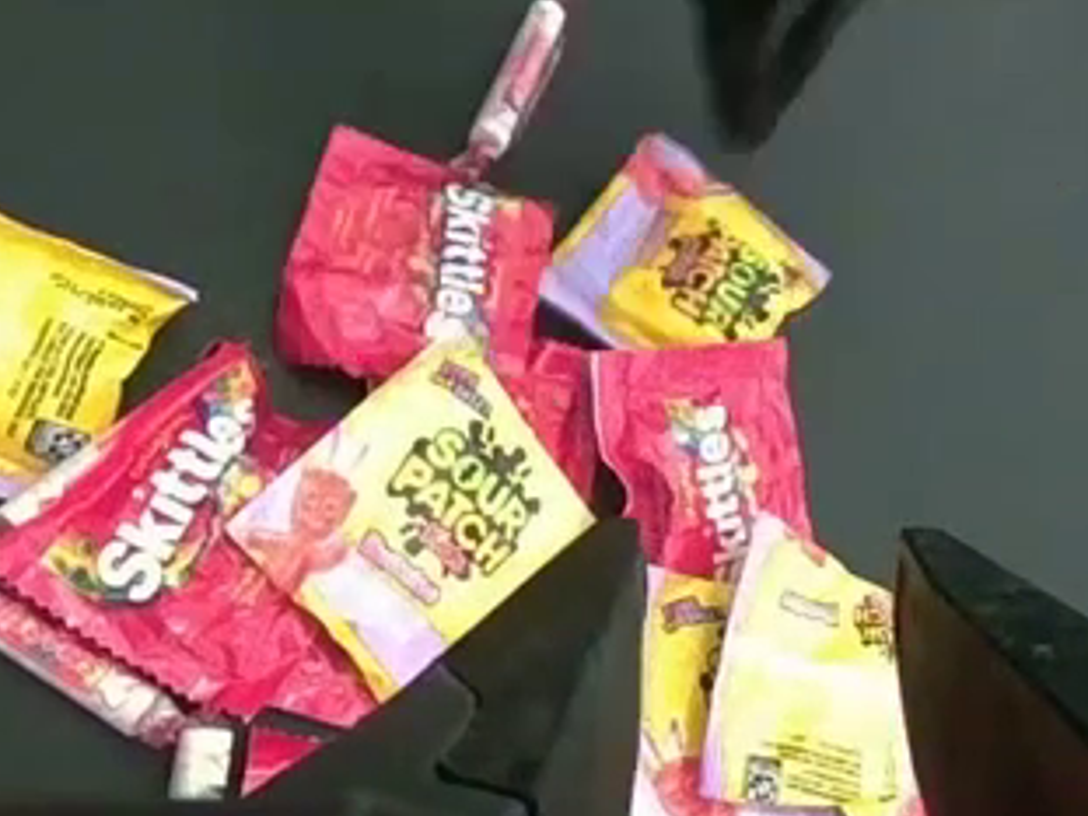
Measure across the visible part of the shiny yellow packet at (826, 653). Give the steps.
Real size ≈ 7.0 cm
Opposite edges: (796, 803), (843, 570)
Apparent size = √((843 - 796)² + (803 - 570)²) = 238 px
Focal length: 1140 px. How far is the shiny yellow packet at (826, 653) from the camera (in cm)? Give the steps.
Distance = focal length · real size / apparent size = 1140 · 7.0 / 238 = 33.5 cm
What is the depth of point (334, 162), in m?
0.336
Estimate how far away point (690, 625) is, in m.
0.328
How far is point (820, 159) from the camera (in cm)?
43.1
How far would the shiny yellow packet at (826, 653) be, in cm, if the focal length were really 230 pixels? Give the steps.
Distance = focal length · real size / apparent size = 230 · 7.0 / 238 = 6.8 cm
